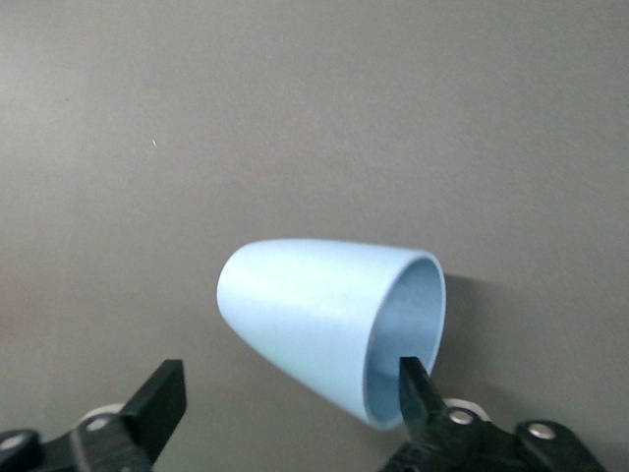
Input: Give me the range from the camera to the spot at pixel column 574, row 97. A rough figure will do. Tell me briefly.
Output: Approximately 18 centimeters.
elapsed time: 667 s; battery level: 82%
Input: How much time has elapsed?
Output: 667 s
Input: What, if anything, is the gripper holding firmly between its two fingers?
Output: Nothing
Input: What is the depth value of the cup near column 309, row 311? A rough figure will do. Answer in a sentence.
Output: The cup near column 309, row 311 sits about 16 centimeters away.
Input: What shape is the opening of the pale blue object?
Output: The opening is round.
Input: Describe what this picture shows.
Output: A light blue cup lies on its side on a plain grey-brown surface, with two black gripper fingers at the bottom of the view.
